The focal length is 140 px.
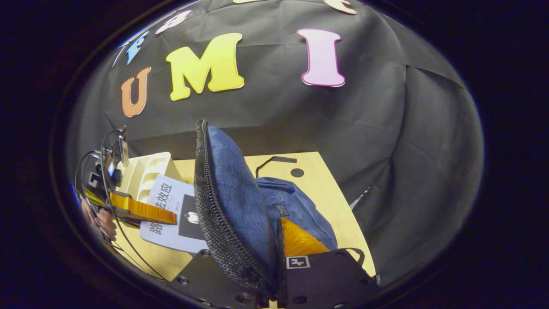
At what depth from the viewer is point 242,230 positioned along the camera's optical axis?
0.225 ft

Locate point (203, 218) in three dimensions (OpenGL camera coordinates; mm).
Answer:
(-38, -37, -62)

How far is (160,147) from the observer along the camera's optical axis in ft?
2.05

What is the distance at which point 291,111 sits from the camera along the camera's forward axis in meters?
0.58

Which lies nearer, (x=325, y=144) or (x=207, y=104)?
(x=207, y=104)

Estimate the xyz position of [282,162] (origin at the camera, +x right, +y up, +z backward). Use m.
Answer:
(0.040, -0.041, -0.687)

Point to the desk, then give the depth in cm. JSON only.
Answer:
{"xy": [326, 194], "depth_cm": 50.0}

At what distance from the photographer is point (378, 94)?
18.82 inches

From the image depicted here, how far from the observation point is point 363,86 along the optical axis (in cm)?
46.9

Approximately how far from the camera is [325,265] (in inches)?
1.95

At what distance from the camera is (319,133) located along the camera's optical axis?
0.65 meters

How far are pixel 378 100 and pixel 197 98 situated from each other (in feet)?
2.67

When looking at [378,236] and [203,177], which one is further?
[378,236]

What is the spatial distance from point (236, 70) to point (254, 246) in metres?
0.61

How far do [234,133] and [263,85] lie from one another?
27.2 cm

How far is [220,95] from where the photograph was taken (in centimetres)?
52.9

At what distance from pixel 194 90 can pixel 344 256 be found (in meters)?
0.71

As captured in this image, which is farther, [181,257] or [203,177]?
[181,257]
